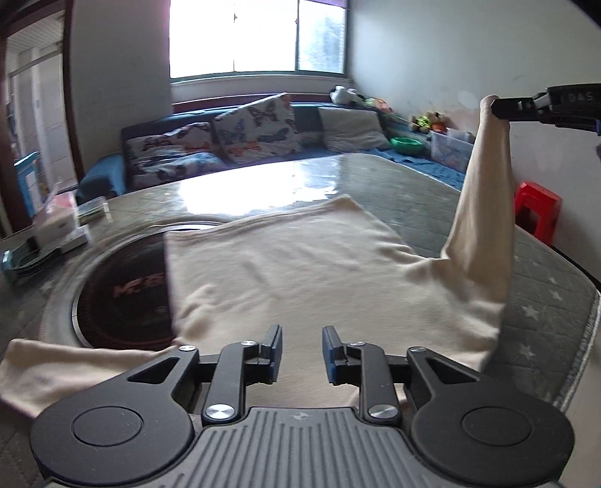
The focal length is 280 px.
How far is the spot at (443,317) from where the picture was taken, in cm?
About 24.2 cm

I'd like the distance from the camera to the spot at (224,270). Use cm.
About 31.1 cm

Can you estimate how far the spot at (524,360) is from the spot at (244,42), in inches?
About 129.4 in

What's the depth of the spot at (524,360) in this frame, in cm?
About 20.2 cm

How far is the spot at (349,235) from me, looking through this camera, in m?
About 0.368 m

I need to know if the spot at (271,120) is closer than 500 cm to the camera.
Yes

